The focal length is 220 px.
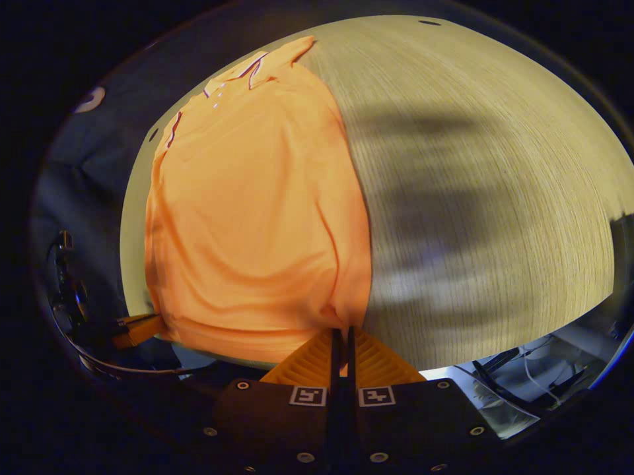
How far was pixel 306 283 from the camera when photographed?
0.491ft

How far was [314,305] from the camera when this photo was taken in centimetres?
14.5

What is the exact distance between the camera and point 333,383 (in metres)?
0.073

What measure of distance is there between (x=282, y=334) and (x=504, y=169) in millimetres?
221

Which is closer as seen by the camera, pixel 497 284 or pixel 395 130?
pixel 497 284

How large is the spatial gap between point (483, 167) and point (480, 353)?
0.156 metres

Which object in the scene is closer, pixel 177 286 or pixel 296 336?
pixel 296 336

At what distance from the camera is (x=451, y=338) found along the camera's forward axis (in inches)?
4.30

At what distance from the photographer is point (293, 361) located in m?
0.093

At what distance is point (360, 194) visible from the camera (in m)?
0.145

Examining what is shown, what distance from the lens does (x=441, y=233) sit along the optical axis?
0.393 ft

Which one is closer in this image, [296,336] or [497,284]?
[497,284]

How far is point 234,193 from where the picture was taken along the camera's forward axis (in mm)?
188

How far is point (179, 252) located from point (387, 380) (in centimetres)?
24.6

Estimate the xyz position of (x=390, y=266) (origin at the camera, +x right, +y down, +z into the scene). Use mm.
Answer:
(49, 22, 133)

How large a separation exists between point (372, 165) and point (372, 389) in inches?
6.07

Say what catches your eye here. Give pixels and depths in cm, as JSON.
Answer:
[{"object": "shirt", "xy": [253, 218], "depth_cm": 17.6}]

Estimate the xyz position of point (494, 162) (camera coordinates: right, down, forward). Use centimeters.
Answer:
(12.4, -6.3, 10.2)
